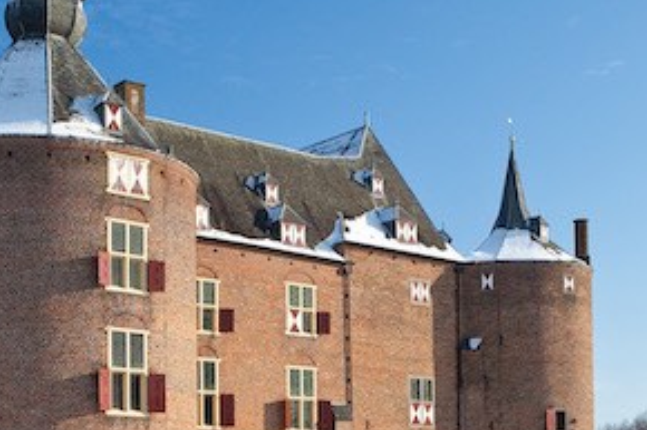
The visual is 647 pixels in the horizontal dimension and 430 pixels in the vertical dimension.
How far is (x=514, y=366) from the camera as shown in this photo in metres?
38.6

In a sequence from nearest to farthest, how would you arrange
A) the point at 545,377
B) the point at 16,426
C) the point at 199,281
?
the point at 16,426, the point at 199,281, the point at 545,377

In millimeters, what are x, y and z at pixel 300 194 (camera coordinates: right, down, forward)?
(-730, -618, 37442)

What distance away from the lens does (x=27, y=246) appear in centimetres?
2580

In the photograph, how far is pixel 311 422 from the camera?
3374 centimetres

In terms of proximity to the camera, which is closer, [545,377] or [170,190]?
[170,190]

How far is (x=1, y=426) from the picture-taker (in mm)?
25019

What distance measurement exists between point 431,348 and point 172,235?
1285 centimetres

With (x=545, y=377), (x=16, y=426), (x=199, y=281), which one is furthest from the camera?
(x=545, y=377)

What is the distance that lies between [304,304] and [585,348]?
36.1 ft

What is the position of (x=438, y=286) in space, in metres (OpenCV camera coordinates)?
(3.74, 2.33, 38.84)

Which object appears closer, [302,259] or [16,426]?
[16,426]

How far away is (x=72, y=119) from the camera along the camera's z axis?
27163 mm

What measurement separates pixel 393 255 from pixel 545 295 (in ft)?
18.1

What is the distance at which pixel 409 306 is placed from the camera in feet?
124

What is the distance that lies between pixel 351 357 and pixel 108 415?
1101 centimetres

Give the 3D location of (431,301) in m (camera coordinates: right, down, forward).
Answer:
(3.49, 2.81, 38.46)

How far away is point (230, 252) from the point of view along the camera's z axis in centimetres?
3260

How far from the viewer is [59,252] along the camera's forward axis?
25.9m

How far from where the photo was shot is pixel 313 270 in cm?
3475

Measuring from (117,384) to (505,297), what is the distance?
55.1 feet

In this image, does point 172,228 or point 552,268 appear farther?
point 552,268

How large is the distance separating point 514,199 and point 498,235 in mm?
1620
